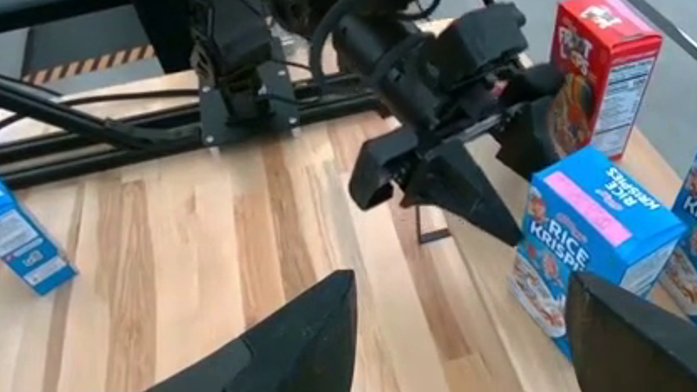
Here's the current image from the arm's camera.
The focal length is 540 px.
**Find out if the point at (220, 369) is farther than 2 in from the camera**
yes

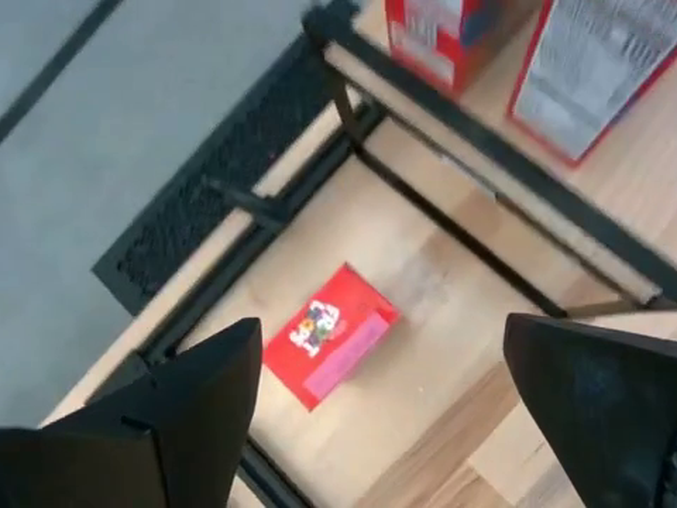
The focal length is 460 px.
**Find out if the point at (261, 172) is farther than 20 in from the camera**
yes

